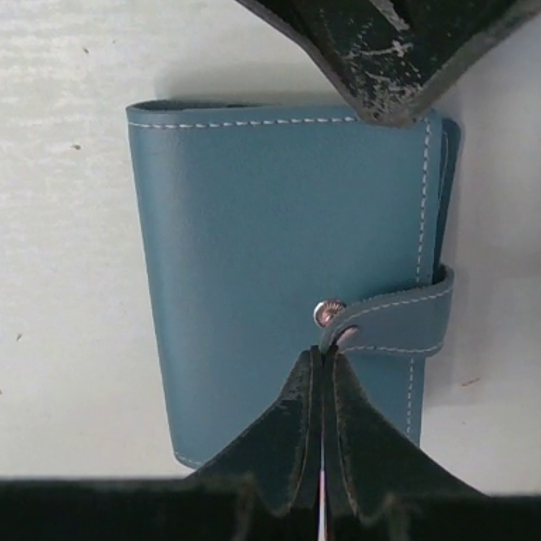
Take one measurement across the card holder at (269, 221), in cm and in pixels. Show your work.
Physical size: about 7.6 cm
Opposite edges: (150, 287), (440, 247)
Size in pixels = sqrt((440 - 150)^2 + (287 - 247)^2) = 293 px
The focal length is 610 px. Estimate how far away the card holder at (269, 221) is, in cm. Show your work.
Depth = focal length * physical size / size in pixels = 610 * 7.6 / 293 = 15.8 cm
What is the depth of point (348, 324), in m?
0.15
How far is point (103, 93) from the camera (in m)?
0.14
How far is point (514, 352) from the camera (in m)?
0.19
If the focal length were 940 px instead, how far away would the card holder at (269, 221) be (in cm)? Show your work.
Depth = focal length * physical size / size in pixels = 940 * 7.6 / 293 = 24.4 cm
